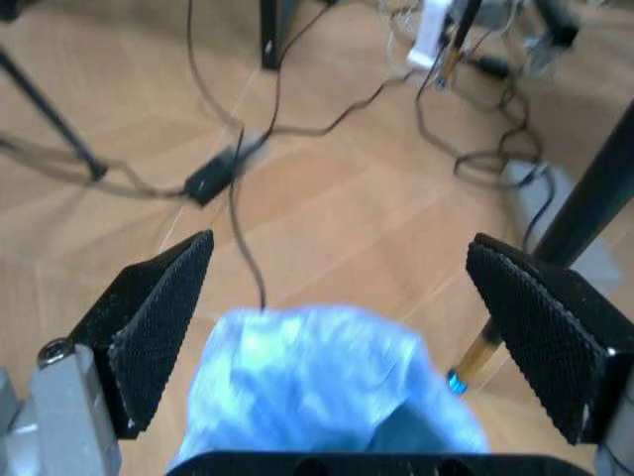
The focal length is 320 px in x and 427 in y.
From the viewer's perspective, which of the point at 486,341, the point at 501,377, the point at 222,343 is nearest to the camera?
the point at 222,343

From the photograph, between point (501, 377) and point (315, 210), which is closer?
point (501, 377)

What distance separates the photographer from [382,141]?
84.9 centimetres

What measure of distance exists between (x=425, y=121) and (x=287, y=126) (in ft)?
1.296

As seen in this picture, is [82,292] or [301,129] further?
[301,129]

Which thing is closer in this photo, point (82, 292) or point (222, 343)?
point (222, 343)

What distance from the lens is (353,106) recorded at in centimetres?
92.4

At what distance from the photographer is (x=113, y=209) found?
26.28 inches

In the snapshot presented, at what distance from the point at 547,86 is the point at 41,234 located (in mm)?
1462

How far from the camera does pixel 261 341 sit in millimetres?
260

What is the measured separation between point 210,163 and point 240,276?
22.7 centimetres

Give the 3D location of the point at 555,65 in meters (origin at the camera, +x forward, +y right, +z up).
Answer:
(1.176, 0.883, 0.484)

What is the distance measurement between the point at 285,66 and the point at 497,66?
2.355 ft

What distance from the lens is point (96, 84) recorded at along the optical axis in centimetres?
89.4

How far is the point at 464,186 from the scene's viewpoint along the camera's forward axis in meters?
0.781

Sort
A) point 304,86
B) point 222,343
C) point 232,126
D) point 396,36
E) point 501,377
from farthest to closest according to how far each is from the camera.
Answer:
1. point 396,36
2. point 304,86
3. point 232,126
4. point 501,377
5. point 222,343

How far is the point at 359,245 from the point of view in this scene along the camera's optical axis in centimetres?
66.4

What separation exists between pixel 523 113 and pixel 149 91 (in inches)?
43.91

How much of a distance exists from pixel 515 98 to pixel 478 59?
0.547ft

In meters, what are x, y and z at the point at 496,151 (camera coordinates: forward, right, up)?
(0.868, 0.492, 0.182)

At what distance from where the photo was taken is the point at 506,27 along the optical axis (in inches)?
51.14

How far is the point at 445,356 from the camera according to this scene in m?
0.554

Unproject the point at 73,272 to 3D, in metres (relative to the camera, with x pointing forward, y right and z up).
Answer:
(0.587, -0.449, -0.044)
